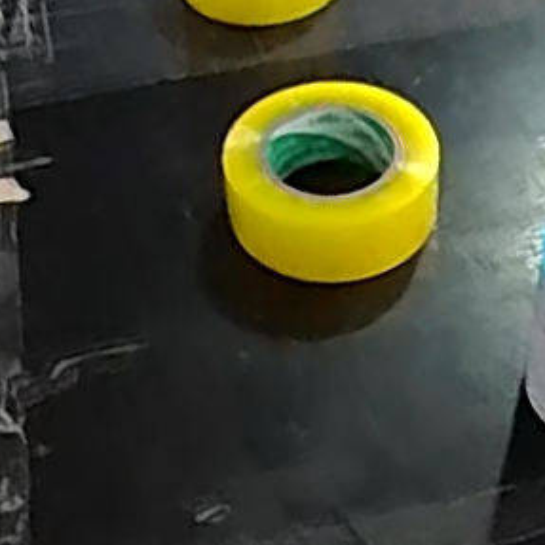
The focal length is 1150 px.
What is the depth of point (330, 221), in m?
0.659
